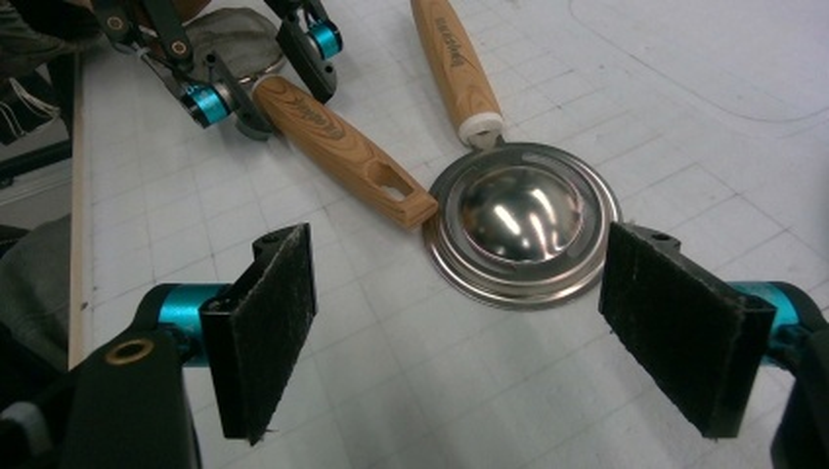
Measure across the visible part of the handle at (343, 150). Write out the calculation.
Physical size ≈ 2.1 cm
Edge pixels: (326, 171), (359, 132)
Size in pixels = √((359 − 326)² + (171 − 132)²) = 51 px
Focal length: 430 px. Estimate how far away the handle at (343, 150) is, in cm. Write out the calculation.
Distance = focal length × physical size / size in pixels = 430 × 2.1 / 51 = 17.7 cm
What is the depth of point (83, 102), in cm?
24.9
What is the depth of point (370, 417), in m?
0.128
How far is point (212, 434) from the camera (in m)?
0.130
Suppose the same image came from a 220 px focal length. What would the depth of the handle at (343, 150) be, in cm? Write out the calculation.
Distance = focal length × physical size / size in pixels = 220 × 2.1 / 51 = 9.1 cm
